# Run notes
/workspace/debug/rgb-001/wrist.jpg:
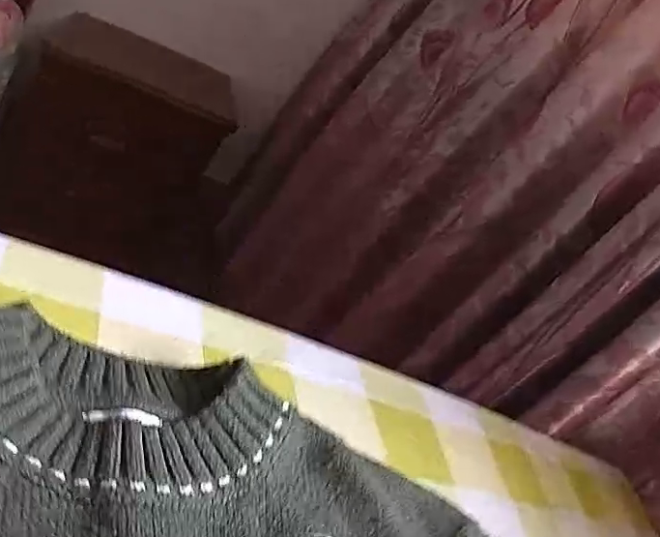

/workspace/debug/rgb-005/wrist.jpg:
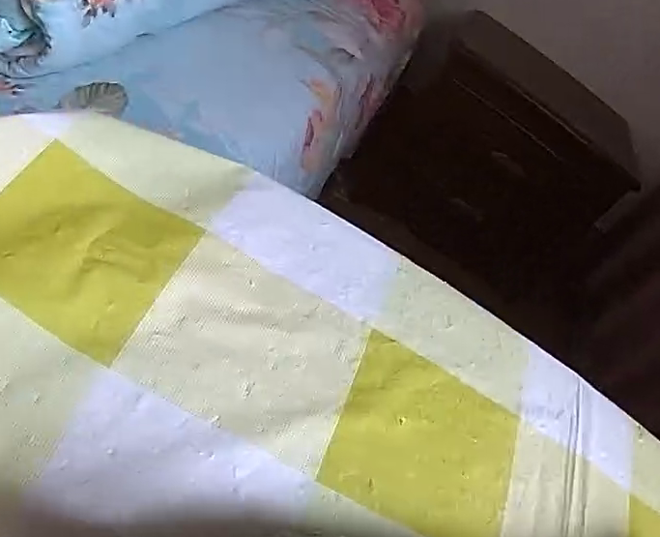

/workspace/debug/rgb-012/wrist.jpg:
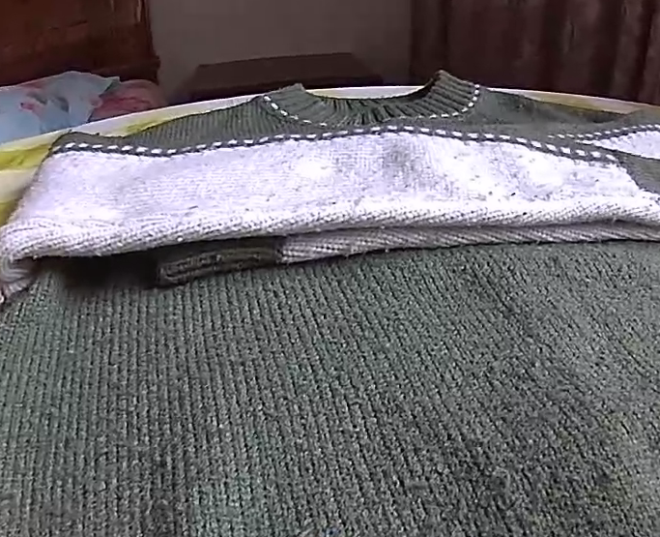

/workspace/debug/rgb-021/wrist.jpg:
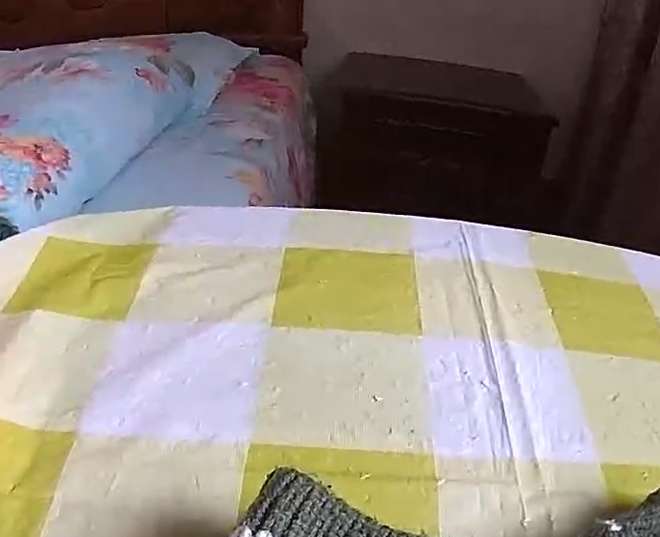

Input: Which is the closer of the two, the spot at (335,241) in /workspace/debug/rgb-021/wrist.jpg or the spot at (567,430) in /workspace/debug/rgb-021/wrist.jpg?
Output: spot at (567,430) in /workspace/debug/rgb-021/wrist.jpg
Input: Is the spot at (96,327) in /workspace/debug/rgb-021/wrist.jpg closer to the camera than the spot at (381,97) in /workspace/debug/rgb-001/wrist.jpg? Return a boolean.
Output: true
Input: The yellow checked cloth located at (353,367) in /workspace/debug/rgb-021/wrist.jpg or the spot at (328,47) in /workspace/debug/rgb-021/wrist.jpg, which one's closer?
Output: yellow checked cloth located at (353,367) in /workspace/debug/rgb-021/wrist.jpg
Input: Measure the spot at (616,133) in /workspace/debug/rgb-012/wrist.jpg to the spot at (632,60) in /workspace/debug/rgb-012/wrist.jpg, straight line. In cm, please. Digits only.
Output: 49.1
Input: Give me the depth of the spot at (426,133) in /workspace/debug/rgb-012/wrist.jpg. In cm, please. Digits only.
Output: 31.0
